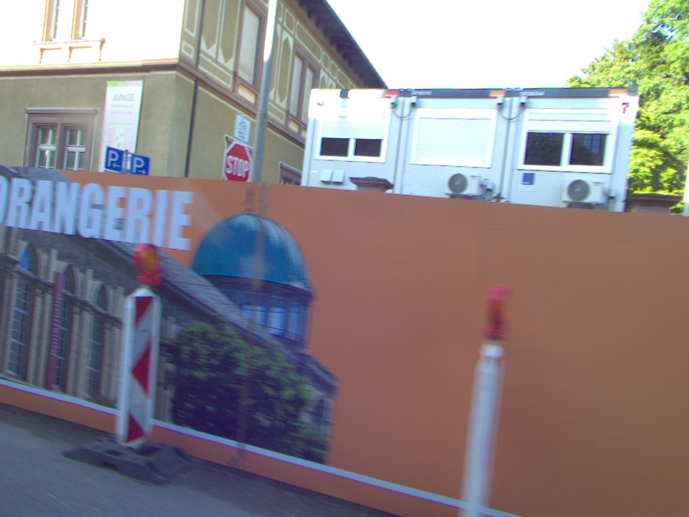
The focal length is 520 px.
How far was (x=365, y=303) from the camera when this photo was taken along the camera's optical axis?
339 cm

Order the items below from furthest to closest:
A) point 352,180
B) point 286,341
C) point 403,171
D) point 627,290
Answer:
point 403,171 > point 352,180 > point 286,341 > point 627,290

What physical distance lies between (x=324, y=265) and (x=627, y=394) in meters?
1.90

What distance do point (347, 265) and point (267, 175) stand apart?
1511 cm

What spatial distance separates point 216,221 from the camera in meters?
3.64

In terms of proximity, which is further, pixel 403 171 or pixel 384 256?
pixel 403 171

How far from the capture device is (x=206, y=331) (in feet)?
12.0

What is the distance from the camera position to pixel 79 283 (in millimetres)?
4056

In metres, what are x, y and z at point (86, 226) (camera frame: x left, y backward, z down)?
(2.08, -4.09, -0.25)

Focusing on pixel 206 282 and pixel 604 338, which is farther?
pixel 206 282

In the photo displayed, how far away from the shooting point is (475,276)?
3239mm

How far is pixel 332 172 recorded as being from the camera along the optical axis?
13.3 meters

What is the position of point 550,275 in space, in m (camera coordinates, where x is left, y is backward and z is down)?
(-1.20, -3.12, 0.10)

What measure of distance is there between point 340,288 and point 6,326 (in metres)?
3.00

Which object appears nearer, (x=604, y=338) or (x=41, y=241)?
(x=604, y=338)

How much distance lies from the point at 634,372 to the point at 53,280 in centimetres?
420

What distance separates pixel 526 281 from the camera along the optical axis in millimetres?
3150

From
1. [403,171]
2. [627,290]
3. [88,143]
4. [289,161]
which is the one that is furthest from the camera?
[289,161]

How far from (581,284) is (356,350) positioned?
138cm

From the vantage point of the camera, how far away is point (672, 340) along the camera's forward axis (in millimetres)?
2929

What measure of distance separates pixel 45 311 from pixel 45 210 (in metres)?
0.81

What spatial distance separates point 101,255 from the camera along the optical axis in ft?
13.1

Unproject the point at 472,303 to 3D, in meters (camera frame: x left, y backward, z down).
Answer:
(-0.78, -3.22, 0.27)
